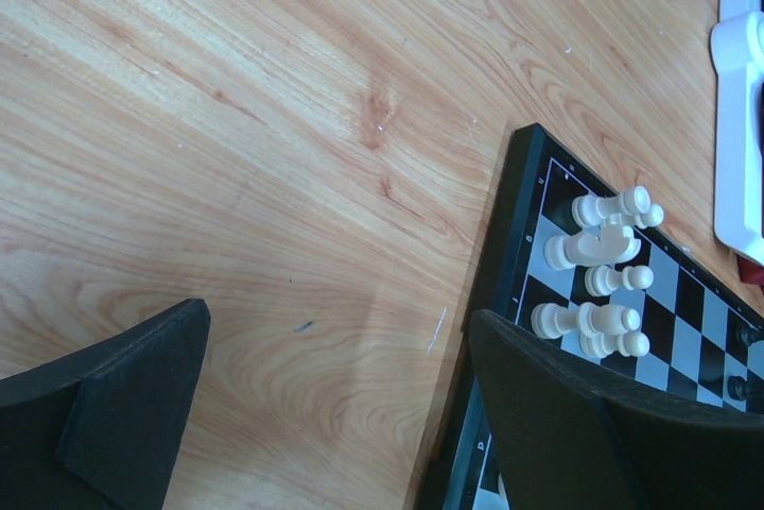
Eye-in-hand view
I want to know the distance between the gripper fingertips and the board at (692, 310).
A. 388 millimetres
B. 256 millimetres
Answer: B
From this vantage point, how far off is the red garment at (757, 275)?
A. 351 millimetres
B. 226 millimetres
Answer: A
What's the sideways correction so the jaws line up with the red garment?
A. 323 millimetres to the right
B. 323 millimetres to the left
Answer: A
